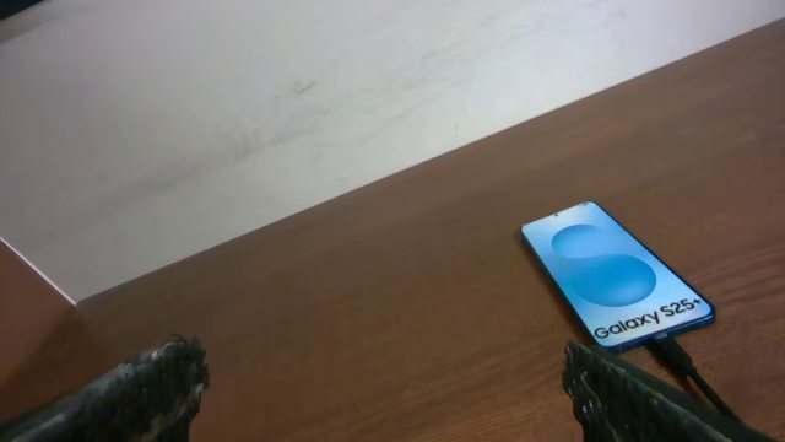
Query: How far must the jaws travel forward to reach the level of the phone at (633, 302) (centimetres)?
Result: 15.2
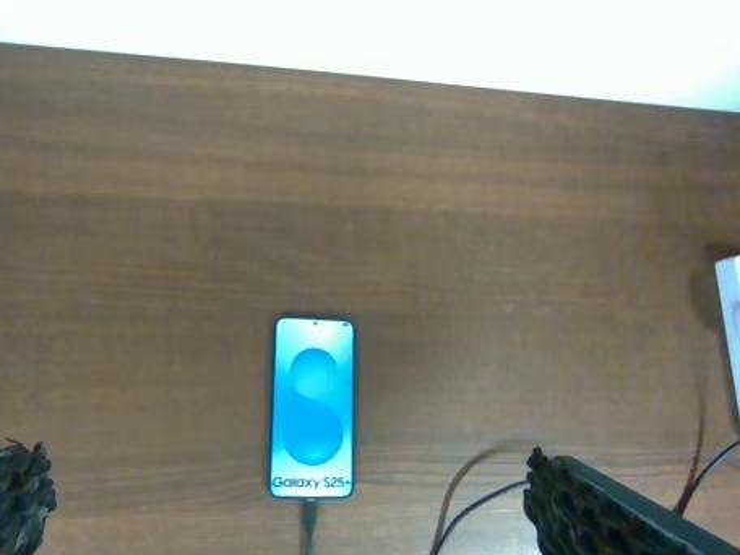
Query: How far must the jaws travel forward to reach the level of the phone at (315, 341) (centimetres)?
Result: 34.7
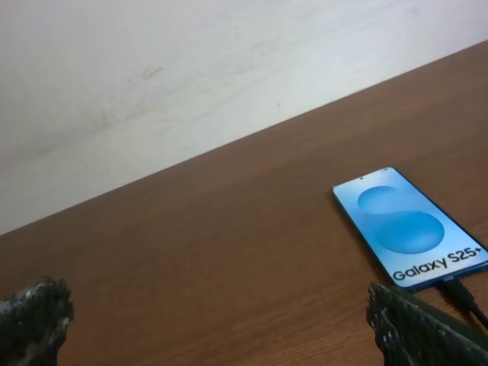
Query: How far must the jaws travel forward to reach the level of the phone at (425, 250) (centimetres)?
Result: 15.2
